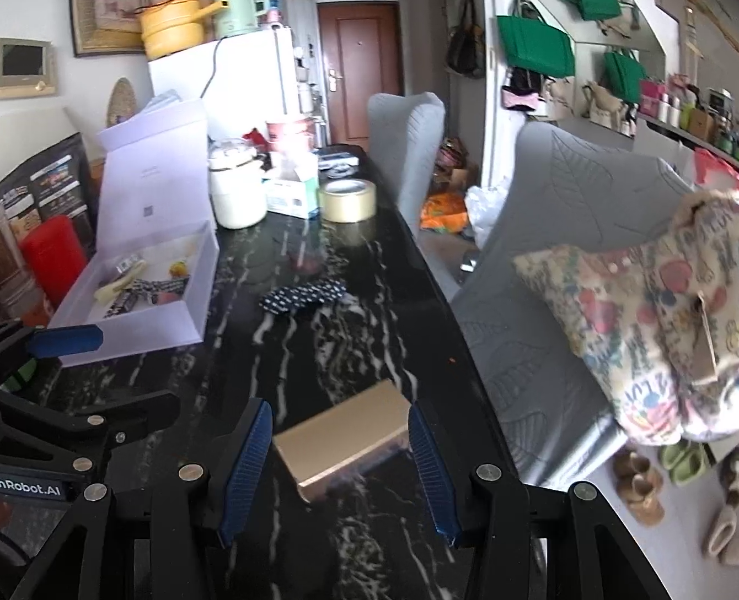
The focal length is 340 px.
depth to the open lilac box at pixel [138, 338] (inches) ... 12.7
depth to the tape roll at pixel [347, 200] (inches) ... 21.9
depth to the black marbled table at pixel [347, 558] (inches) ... 7.1
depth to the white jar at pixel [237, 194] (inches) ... 21.0
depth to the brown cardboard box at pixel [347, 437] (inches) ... 8.6
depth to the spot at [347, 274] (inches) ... 17.7
